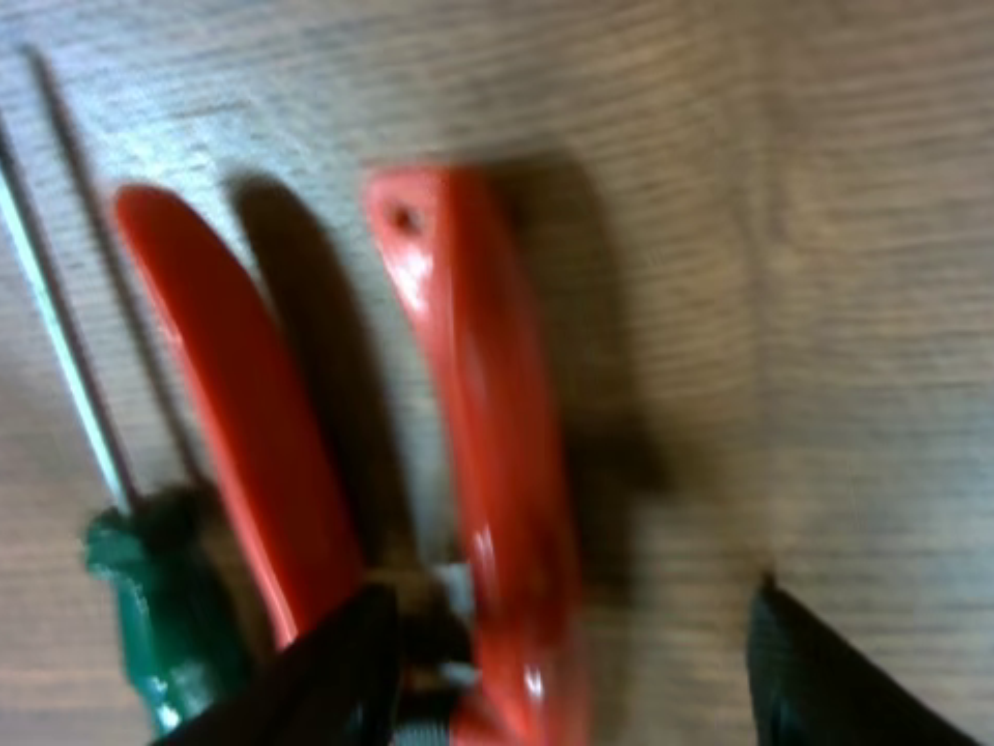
> After mirroring the image left-to-right, which would appear higher, the green screwdriver @ (143, 591) or the red-handled pliers @ (489, 394)?
The red-handled pliers.
> Trimming one side off the image so that the green screwdriver @ (143, 591) is cut out, which side goes, the left or right?
Left.
> If a cursor moved straight across the picture from left to right, would it pass the green screwdriver @ (143, 591) before the red-handled pliers @ (489, 394)?
Yes.
> With a gradient filter shading the upper part of the frame, which of the red-handled pliers @ (489, 394) or the green screwdriver @ (143, 591) receives heavier shading?
The red-handled pliers.
